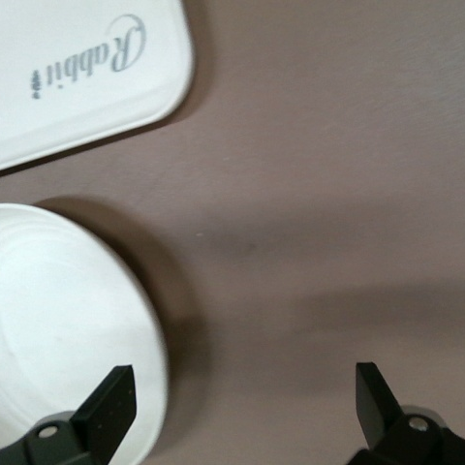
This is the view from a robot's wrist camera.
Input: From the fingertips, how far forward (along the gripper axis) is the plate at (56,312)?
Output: ~0.096 m
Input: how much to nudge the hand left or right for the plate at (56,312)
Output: 0.137 m left
